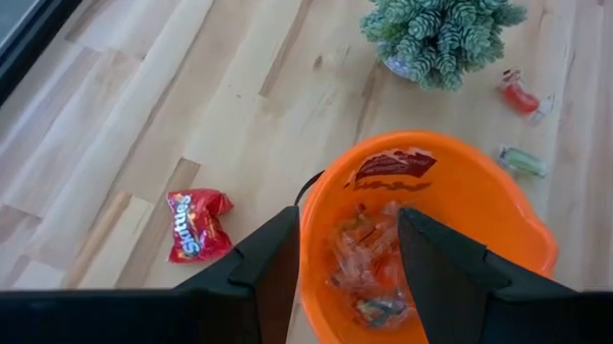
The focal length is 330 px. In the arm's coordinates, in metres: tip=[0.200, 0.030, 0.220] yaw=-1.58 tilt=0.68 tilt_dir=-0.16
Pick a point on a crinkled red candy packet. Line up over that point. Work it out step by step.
Crinkled red candy packet: pixel (201, 238)
Going straight down, the gripper lands at: (316, 247)
Offset right in the picture: about -0.095 m
Offset up in the picture: about 0.014 m
Picture right, in the arm's axes = (cos(yaw), sin(yaw)) = (cos(-1.58), sin(-1.58)) = (-0.009, -1.000)
Picture up, in the arm's axes = (-sin(yaw), cos(yaw)) = (1.000, -0.009)
Move = offset right * picture right + offset up * picture up = -0.095 * (-0.009, -1.000) + 0.014 * (1.000, -0.009) = (0.015, 0.095) m
Goal = tip + move = (0.200, 0.030) + (0.015, 0.095) = (0.215, 0.125) m
Distance to move = sqrt(0.015^2 + 0.095^2) = 0.096 m
Lined up to begin with (within 0.02 m)? 0.096 >= 0.02, so no
